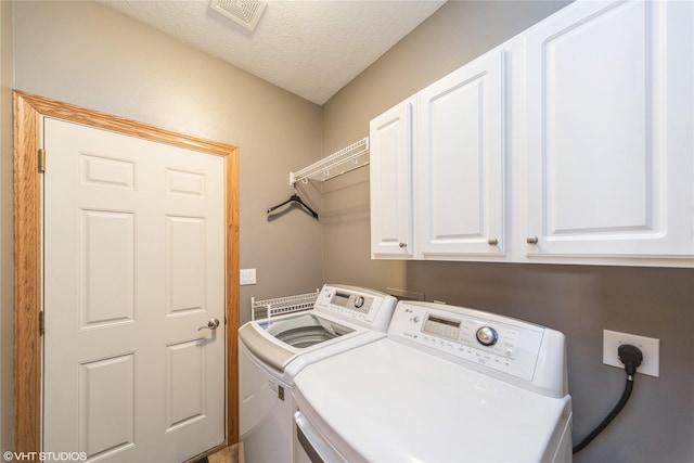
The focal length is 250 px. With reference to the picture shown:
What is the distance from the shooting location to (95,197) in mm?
1387

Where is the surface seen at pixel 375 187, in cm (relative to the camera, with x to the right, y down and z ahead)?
(15, -24, 135)

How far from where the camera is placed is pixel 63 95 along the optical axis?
132 cm

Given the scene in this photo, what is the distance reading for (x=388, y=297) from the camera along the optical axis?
1.35 m

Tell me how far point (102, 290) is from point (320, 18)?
201 centimetres

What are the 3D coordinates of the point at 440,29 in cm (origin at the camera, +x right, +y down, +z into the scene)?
(55, -118, 147)

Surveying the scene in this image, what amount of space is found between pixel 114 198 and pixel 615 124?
7.16 ft

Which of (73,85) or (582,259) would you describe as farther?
(73,85)

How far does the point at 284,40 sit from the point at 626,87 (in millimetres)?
1765

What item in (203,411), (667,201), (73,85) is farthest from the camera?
(203,411)

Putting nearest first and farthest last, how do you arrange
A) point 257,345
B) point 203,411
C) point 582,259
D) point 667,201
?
point 667,201 → point 582,259 → point 257,345 → point 203,411

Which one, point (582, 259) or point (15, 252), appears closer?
point (582, 259)

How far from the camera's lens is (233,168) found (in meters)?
1.84

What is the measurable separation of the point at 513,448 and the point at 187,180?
6.57 feet

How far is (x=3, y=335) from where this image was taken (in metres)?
1.12

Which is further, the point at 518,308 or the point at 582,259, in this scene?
the point at 518,308

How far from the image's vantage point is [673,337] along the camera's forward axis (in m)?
0.81

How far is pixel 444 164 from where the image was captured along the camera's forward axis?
41.6 inches

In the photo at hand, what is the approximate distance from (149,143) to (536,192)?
79.3 inches

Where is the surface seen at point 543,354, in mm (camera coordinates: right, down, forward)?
(620, 386, 792)

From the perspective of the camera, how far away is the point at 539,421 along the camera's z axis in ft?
2.14

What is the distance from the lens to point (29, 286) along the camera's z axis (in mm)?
1213

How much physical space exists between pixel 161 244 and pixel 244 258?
1.71ft
